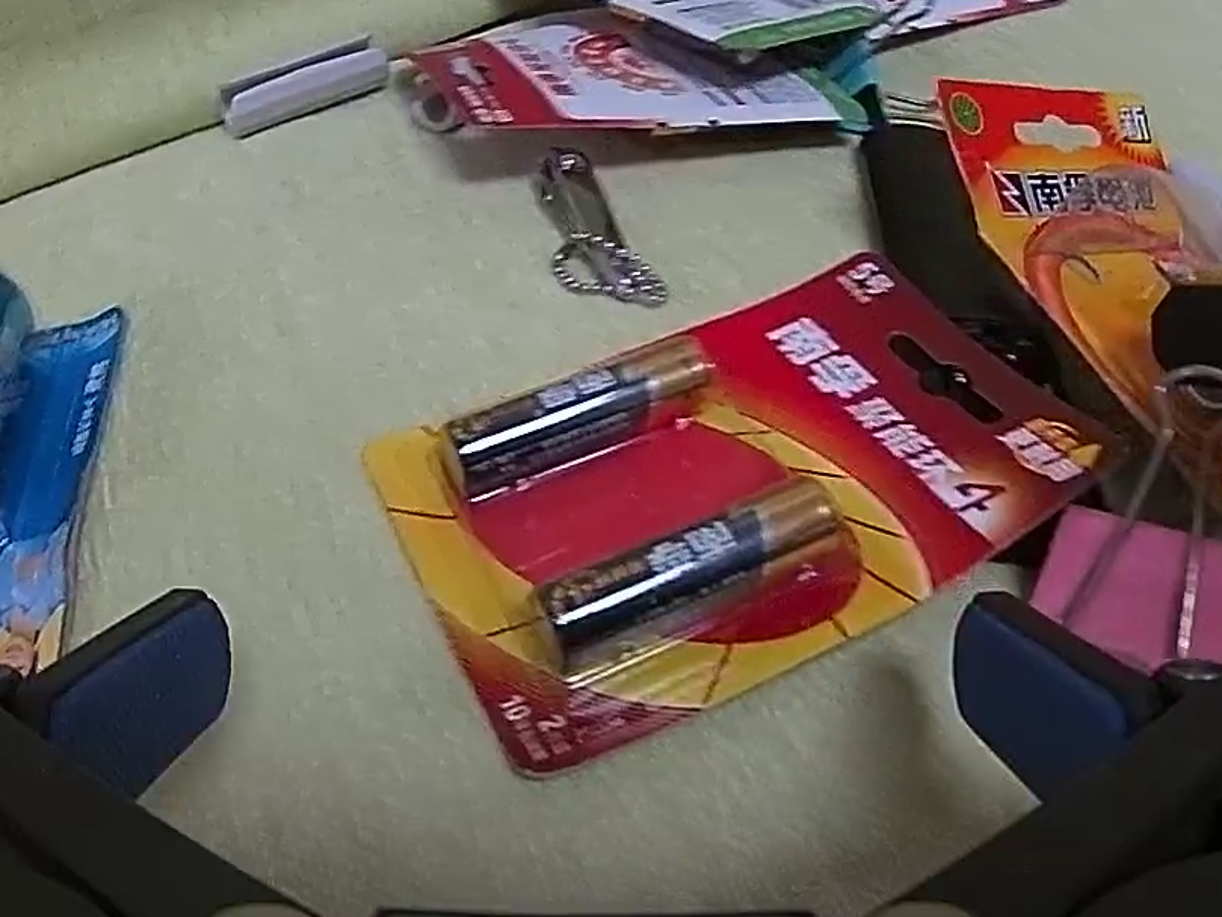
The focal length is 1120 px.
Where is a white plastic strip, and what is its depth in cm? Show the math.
Position in the image: (302, 83)
Opposite edges: (220, 115), (387, 57)
Apparent size = sqrt((387 - 220)^2 + (115 - 57)^2) = 177 px
Physical size: about 4.9 cm
Distance = focal length * physical size / apparent size = 1120 * 4.9 / 177 = 31.0 cm
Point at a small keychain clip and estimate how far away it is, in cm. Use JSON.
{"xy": [579, 224], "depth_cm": 25.3}
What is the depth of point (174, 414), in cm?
21.5
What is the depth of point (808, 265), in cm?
24.9
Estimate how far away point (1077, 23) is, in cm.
33.5
